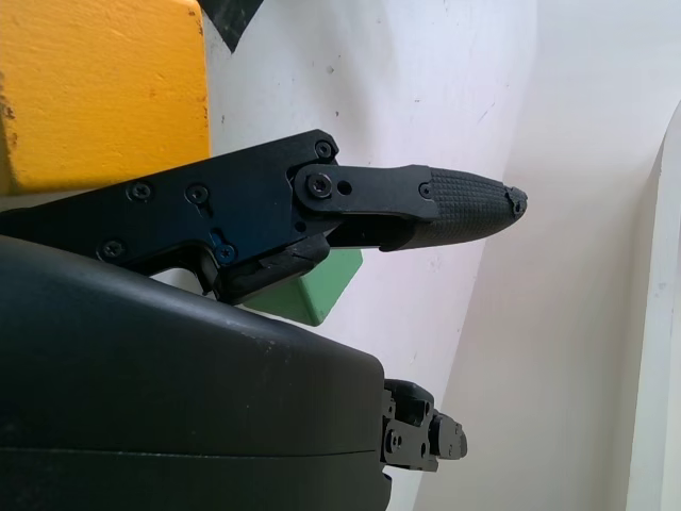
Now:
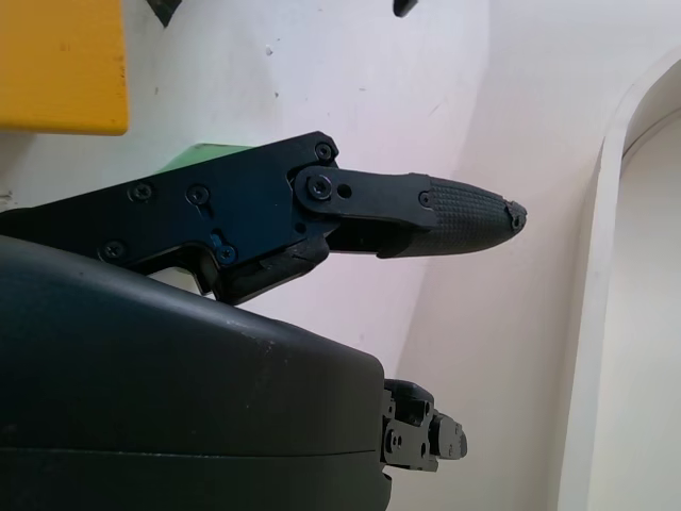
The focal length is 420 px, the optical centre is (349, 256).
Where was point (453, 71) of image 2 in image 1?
[502, 75]
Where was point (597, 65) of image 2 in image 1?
[654, 60]
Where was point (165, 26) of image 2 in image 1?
[232, 52]
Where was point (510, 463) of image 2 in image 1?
[566, 485]
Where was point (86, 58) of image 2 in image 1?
[172, 101]
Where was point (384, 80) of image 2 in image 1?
[437, 89]
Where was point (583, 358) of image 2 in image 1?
[649, 377]
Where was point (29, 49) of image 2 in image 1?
[118, 99]
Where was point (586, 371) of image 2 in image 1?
[653, 391]
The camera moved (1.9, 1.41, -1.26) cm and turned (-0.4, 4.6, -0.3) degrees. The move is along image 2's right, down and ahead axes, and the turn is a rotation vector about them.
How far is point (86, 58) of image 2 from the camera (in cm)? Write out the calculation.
Same point in image 1: (172, 101)
Lens distortion: small
With the camera's turn undone = (172, 101) rotated by (0.4, -4.6, 0.3) degrees = (131, 91)
Disparity in x = 131 − 86 = 45 px
Pixels from centre = 131 − 349 = -218 px
Depth = (focal length × move right − pixels from centre × move ahead) / disparity = (420 × 1.9 − (-218) × (-1.26)) / 45 = (798 − 274.68) / 45 = 523.32 / 45 = 11.6 cm
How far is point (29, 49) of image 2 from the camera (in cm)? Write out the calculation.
Same point in image 1: (118, 99)
Lens distortion: small
With the camera's turn undone = (118, 99) rotated by (0.4, -4.6, 0.3) degrees = (72, 86)
Disparity in x = 72 − 29 = 43 px
Pixels from centre = 72 − 349 = -277 px
Depth = (focal length × move right − pixels from centre × move ahead) / disparity = (420 × 1.9 − (-277) × (-1.26)) / 43 = (798 − 349.02) / 43 = 448.98 / 43 = 10.4 cm
